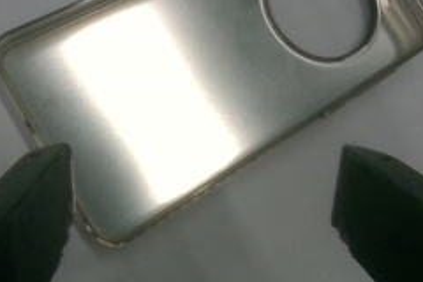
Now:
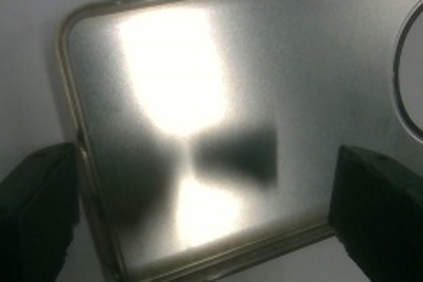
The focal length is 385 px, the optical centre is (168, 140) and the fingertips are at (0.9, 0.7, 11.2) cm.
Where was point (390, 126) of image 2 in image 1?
[286, 59]
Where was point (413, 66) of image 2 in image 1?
[285, 11]
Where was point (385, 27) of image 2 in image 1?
out of view
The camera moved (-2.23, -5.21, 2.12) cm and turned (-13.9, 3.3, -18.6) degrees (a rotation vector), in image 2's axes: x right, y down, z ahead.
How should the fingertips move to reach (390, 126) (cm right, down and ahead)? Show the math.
Same point in image 1: (286, 59)
Lens distortion: small
Corrected for the turn = (286, 59) rotated by (13.9, -3.3, 18.6) degrees = (306, 1)
Parallax in y = 1 − 126 = -125 px
Pixels from centre = 1 − 140 = -139 px
Depth = (focal length × move down − pixels from centre × move ahead) ÷ parallax = (385 × (-5.21) − (-139) × 2.12) ÷ (-125) = (-2005.85 − (-294.68)) ÷ (-125) = -1711.17 ÷ (-125) = 13.7 cm
Right of the camera = (x − centre x) × depth ÷ focal length = (390 − 168) × 13.7 ÷ 385 = 7.9 cm
Down from the camera = (y − centre y) × depth ÷ focal length = (126 − 140) × 13.7 ÷ 385 = -0.5 cm
Offset = (right, down, depth) − fingertips = (7.9, -0.5, 13.7) − (0.9, 0.7, 11.2) = (7.0, -1.2, 2.5) cm
Would closing now pinch that exact spot? no
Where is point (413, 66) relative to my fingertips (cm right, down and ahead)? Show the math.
Same point in image 1: (285, 11)
Lens distortion: small
Corrected for the turn = (285, 11) rotated by (13.9, -3.3, 18.6) degrees = (326, -52)
Parallax in y = -52 − 66 = -118 px
Pixels from centre = -52 − 140 = -192 px
Depth = (focal length × move down − pixels from centre × move ahead) ÷ parallax = (385 × (-5.21) − (-192) × 2.12) ÷ (-118) = (-2005.85 − (-407.04)) ÷ (-118) = -1598.81 ÷ (-118) = 13.5 cm
Right of the camera = (x − centre x) × depth ÷ focal length = (413 − 168) × 13.5 ÷ 385 = 8.6 cm
Down from the camera = (y − centre y) × depth ÷ focal length = (66 − 140) × 13.5 ÷ 385 = -2.6 cm
Offset = (right, down, depth) − fingertips = (8.6, -2.6, 13.5) − (0.9, 0.7, 11.2) = (7.7, -3.3, 2.3) cm
Would closing now pinch that exact spot? no
